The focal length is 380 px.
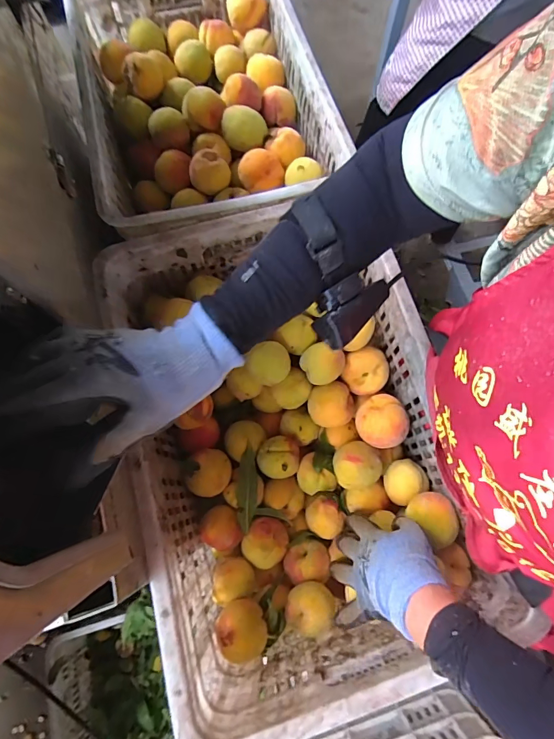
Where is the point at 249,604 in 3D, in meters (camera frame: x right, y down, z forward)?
(-0.035, 0.304, 0.497)

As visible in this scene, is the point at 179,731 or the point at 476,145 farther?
the point at 179,731

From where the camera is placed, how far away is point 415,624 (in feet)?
1.09

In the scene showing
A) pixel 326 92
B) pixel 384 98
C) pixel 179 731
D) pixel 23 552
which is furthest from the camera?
pixel 384 98

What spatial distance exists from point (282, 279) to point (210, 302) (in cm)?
5.7

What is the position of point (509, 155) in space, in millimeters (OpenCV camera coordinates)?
(129, -118, 204)

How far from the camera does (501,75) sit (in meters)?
0.20

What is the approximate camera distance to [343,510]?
21.20 inches

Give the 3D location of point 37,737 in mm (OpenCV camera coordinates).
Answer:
(-724, 1118, 1195)

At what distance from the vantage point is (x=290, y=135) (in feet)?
2.06

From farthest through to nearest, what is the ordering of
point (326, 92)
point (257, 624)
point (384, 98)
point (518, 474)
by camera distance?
point (384, 98)
point (326, 92)
point (257, 624)
point (518, 474)

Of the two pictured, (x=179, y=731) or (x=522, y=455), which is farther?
(x=179, y=731)

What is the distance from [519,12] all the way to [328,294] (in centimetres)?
96.5

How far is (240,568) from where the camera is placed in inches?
20.67

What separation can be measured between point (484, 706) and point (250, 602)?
293 mm

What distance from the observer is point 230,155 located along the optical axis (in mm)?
645

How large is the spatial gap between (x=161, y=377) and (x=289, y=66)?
677 millimetres

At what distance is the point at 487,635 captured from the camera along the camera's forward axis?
305 mm

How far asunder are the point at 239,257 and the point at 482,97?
38.0 centimetres

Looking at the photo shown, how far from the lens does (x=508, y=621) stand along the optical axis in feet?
1.20

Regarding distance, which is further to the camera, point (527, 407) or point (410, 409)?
point (410, 409)

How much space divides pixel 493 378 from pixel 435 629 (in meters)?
0.22

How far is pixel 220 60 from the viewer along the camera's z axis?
0.68 m
